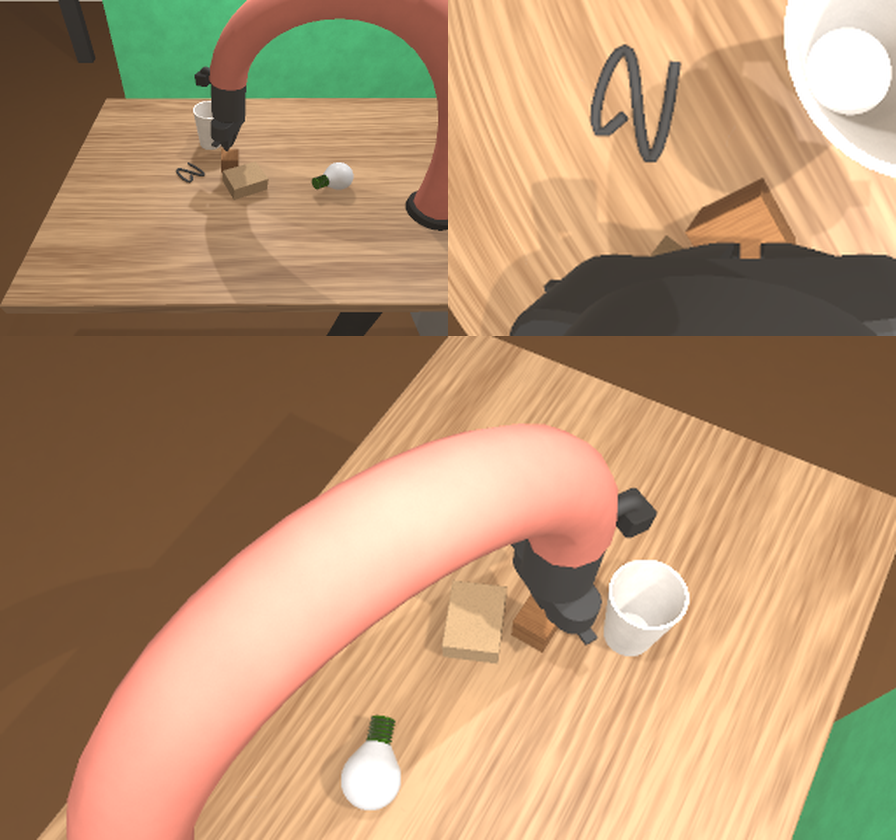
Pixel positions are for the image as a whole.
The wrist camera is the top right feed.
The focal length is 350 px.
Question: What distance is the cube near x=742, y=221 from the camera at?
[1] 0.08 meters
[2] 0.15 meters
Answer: [2]

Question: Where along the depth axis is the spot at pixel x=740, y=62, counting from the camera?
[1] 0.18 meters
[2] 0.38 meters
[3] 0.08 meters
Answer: [1]

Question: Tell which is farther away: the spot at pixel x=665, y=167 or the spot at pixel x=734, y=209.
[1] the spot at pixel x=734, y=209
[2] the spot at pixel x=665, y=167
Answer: [2]

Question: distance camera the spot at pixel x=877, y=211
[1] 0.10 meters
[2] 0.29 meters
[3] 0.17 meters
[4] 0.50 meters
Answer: [3]

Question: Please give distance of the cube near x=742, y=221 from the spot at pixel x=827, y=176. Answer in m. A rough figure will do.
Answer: 0.06 meters

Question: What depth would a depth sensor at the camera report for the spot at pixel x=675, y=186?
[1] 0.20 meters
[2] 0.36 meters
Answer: [1]

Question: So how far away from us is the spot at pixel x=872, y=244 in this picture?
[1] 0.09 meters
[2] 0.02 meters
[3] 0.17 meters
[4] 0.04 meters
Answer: [3]

